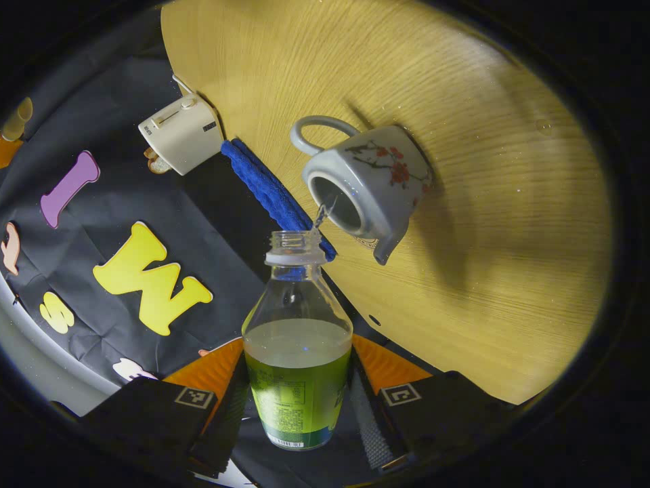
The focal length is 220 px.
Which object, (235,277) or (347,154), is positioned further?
(235,277)

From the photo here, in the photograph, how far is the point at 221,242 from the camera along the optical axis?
53.6 centimetres

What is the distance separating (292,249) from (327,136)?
0.127 metres

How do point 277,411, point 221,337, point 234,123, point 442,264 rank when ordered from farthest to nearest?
point 221,337 > point 234,123 > point 442,264 > point 277,411

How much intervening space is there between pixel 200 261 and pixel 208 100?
465 mm

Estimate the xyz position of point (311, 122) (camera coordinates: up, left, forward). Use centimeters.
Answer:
(7.5, 0.5, 10.1)

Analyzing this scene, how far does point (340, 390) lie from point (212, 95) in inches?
18.88

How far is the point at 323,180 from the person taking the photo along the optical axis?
10.7 cm

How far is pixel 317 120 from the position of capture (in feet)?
0.333

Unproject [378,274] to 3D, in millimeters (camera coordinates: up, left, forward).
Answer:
(-53, -82, 323)

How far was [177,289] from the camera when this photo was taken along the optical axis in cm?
50.8

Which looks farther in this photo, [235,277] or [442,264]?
[235,277]

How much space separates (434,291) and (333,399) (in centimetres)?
16.8

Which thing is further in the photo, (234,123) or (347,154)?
(234,123)

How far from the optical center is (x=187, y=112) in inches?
10.75

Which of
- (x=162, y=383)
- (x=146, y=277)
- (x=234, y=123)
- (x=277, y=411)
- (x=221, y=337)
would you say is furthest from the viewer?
(x=221, y=337)

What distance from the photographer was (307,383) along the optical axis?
3.31 inches

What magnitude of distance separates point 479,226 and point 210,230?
575 millimetres

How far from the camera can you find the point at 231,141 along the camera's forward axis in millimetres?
358

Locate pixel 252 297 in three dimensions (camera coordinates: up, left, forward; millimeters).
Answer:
(-178, 210, 591)

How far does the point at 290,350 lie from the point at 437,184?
0.433 feet

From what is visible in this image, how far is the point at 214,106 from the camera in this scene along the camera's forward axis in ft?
0.976

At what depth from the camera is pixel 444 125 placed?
0.080 m
